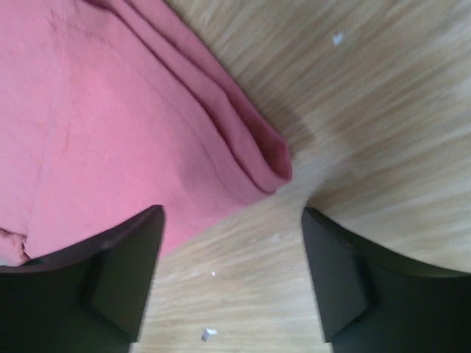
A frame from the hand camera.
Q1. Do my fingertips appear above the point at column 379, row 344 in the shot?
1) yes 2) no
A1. 1

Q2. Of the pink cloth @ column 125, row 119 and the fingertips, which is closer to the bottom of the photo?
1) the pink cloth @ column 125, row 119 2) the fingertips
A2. 2

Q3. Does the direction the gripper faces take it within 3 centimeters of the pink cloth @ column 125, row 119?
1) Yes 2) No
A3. 2

